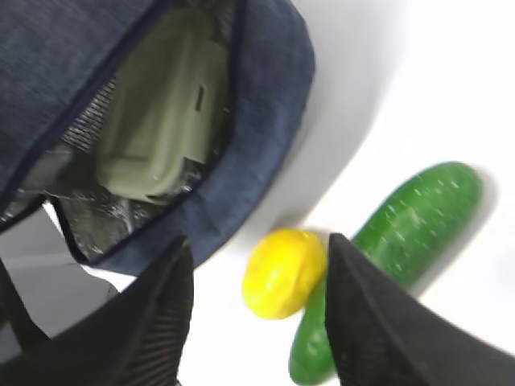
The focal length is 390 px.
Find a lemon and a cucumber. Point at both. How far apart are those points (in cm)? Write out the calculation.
Lemon: at (283, 273), depth ≈ 25.6 cm
Cucumber: at (402, 233), depth ≈ 21.4 cm
Difference in the image plane ≈ 6.9 cm
Depth difference = 25.6 - 21.4 = 4.2 cm
Total distance = √(difference in the image plane² + depth difference²) = √(6.9² + 4.2²) = 8.1 cm
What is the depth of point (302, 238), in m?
0.258
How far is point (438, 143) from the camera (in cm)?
24.3
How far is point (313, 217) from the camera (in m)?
0.297
